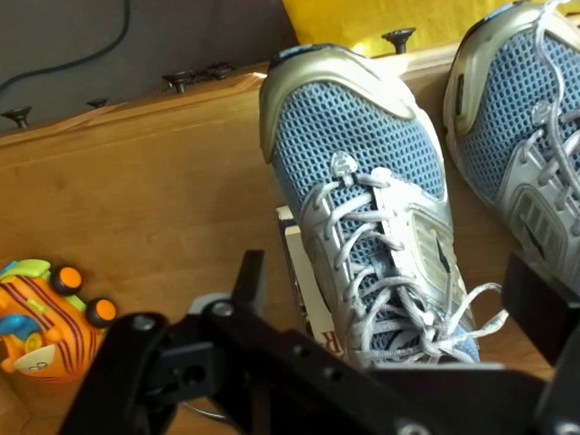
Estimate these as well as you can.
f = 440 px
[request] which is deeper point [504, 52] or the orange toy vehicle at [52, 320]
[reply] the orange toy vehicle at [52, 320]
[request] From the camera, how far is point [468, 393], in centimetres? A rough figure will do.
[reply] roughly 9 cm
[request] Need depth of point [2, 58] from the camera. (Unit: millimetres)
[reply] roughly 1113 mm
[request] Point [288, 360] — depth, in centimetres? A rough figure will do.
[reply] roughly 9 cm
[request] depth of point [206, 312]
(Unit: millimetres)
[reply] roughly 114 mm
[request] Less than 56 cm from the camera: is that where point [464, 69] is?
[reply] yep
